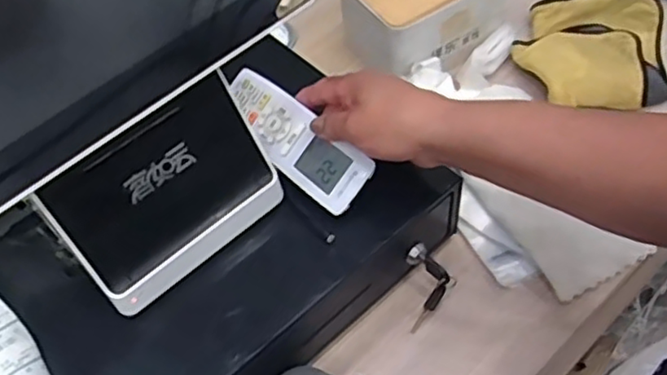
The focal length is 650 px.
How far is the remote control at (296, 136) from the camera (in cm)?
53.7
